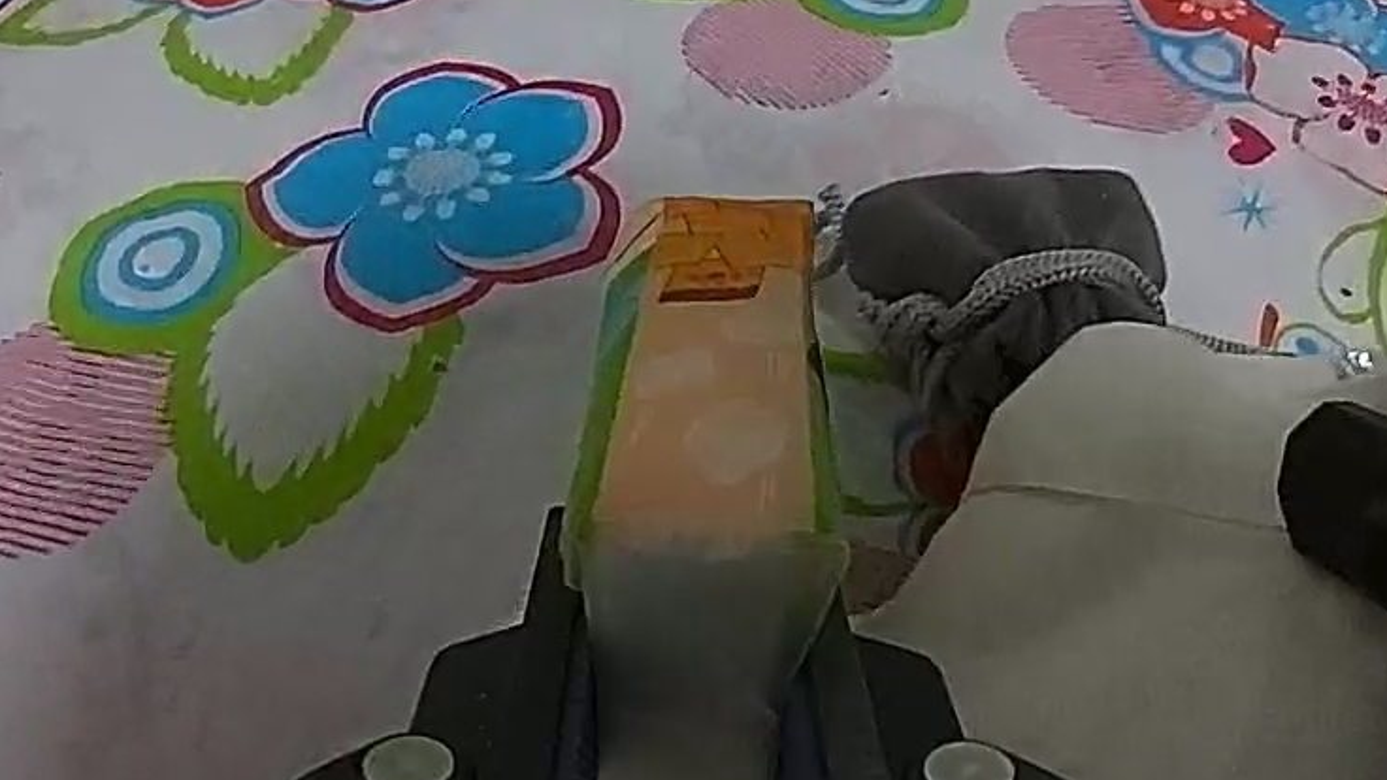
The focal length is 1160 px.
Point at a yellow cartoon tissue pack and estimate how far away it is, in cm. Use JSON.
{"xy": [707, 547], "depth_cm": 9.3}
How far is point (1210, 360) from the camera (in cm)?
13.8
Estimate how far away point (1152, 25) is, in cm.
31.1
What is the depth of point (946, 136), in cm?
27.0
